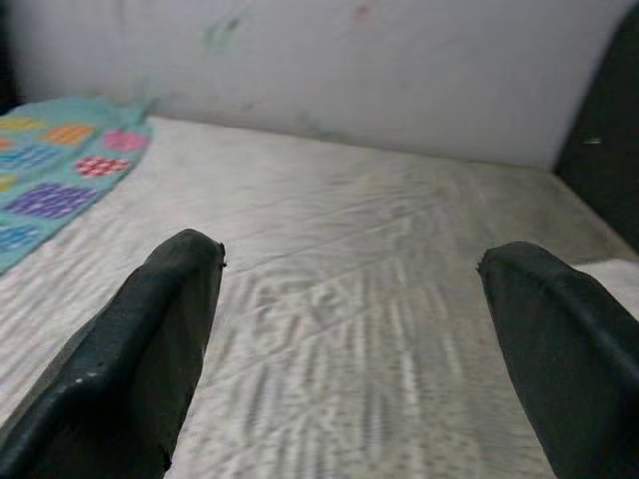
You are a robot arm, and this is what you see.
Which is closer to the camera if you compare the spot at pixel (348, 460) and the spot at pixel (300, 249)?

The spot at pixel (348, 460)

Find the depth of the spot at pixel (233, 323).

0.576 m

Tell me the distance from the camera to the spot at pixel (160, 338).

0.064 m

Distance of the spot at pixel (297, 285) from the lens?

0.662 m

